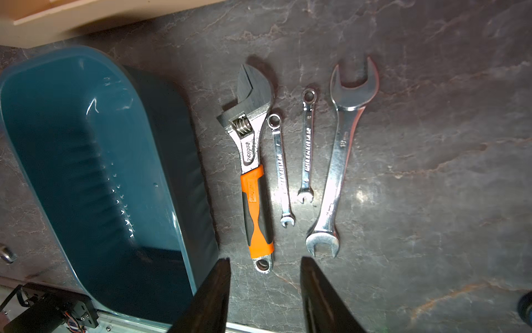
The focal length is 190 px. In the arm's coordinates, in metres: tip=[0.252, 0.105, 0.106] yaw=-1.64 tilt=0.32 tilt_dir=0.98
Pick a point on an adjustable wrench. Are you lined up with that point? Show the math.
Adjustable wrench: pixel (241, 120)
Where the gripper would land: (292, 188)
Error right in the picture ≈ -0.047 m
Error up in the picture ≈ 0.061 m
Picture right, in the arm's axes = (cos(yaw), sin(yaw)) = (cos(-1.64), sin(-1.64)) = (-0.069, -0.998)
Picture up, in the arm's axes = (-sin(yaw), cos(yaw)) = (0.998, -0.069)
Move = error right × picture right + error up × picture up = -0.047 × (-0.069, -0.998) + 0.061 × (0.998, -0.069) = (0.064, 0.043) m
Target = tip + move = (0.252, 0.105) + (0.064, 0.043) = (0.316, 0.148) m
Distance to move = √(0.064² + 0.043²) = 0.077 m
Lined up (within 0.02 m)? 0.077 ≥ 0.02, so no
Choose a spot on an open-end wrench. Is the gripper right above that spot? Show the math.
Open-end wrench: pixel (350, 98)
Where the gripper would land: (292, 188)
Error right in the picture ≈ 0.043 m
Error up in the picture ≈ 0.078 m
Picture right, in the arm's axes = (cos(yaw), sin(yaw)) = (cos(-1.64), sin(-1.64)) = (-0.069, -0.998)
Picture up, in the arm's axes = (-sin(yaw), cos(yaw)) = (0.998, -0.069)
Move = error right × picture right + error up × picture up = 0.043 × (-0.069, -0.998) + 0.078 × (0.998, -0.069) = (0.075, -0.048) m
Target = tip + move = (0.252, 0.105) + (0.075, -0.048) = (0.327, 0.057) m
Distance to move = √(0.075² + (-0.048)²) = 0.089 m
Lined up (within 0.02 m)? 0.089 ≥ 0.02, so no
